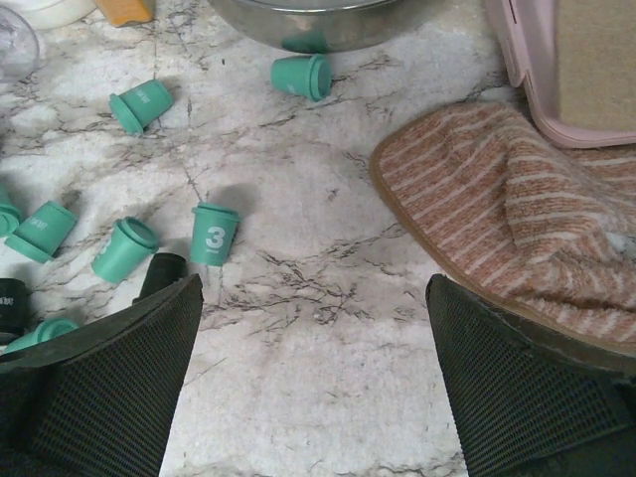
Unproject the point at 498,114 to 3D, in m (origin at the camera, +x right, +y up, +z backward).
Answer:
(0.123, 0.087, -0.267)

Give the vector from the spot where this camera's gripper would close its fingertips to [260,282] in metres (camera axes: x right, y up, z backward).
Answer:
(-0.038, -0.013, -0.141)

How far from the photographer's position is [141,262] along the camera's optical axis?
30.1 cm

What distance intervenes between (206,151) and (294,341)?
0.561ft

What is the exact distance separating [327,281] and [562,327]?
15.7cm

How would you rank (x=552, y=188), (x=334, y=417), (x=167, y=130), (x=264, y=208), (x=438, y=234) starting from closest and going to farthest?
(x=552, y=188) → (x=334, y=417) → (x=438, y=234) → (x=264, y=208) → (x=167, y=130)

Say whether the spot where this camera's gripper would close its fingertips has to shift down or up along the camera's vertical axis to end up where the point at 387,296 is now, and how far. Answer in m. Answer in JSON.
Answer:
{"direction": "down", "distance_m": 0.022}

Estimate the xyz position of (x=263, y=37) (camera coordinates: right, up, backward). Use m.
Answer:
(-0.046, 0.165, -0.315)

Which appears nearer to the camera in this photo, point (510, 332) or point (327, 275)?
point (510, 332)

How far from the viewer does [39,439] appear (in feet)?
0.21

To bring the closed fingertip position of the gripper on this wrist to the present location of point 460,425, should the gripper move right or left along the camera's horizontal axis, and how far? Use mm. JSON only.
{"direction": "right", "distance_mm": 47}

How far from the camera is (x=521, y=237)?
23.6 cm

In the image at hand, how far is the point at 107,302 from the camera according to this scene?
11.68 inches

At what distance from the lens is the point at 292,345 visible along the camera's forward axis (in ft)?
0.91

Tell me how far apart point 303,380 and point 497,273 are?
153 millimetres

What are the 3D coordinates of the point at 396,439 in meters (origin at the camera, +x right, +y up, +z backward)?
(0.050, -0.131, -0.255)

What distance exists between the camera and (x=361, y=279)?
0.28 m

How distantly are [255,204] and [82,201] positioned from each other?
148 millimetres

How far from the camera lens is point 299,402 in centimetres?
26.6

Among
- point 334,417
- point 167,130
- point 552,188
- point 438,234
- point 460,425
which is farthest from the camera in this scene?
point 167,130

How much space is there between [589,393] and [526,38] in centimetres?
28.9

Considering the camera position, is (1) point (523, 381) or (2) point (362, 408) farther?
(2) point (362, 408)

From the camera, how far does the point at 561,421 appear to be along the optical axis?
0.222 feet

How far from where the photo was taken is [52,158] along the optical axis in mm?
336

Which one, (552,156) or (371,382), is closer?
(552,156)

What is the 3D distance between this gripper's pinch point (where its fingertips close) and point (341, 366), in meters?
0.14

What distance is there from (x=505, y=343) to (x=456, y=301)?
0.101 feet
